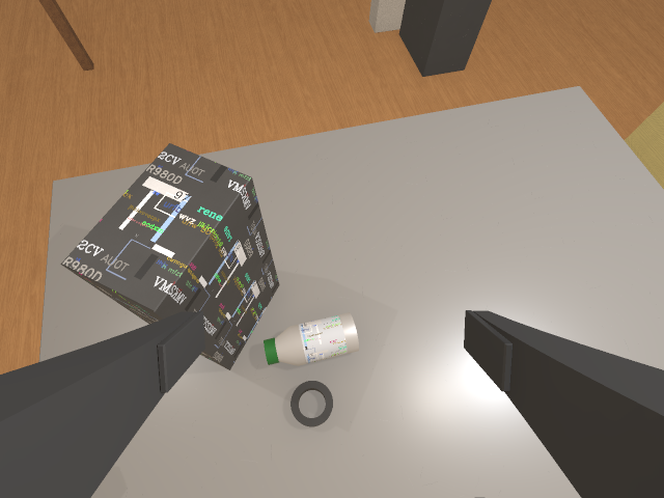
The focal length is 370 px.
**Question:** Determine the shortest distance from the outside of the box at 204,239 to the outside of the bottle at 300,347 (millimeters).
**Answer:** 25

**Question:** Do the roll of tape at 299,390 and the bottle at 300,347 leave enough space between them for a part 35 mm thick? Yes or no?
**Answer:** no

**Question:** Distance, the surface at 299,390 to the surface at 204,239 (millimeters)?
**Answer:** 242

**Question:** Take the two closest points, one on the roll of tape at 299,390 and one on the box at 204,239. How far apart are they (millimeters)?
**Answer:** 84

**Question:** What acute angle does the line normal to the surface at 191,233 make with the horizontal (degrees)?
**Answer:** 90

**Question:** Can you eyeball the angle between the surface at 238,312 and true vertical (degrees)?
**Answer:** 0

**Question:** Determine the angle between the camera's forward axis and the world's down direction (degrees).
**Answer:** 27

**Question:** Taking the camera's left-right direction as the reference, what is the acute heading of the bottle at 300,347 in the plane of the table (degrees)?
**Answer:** 14

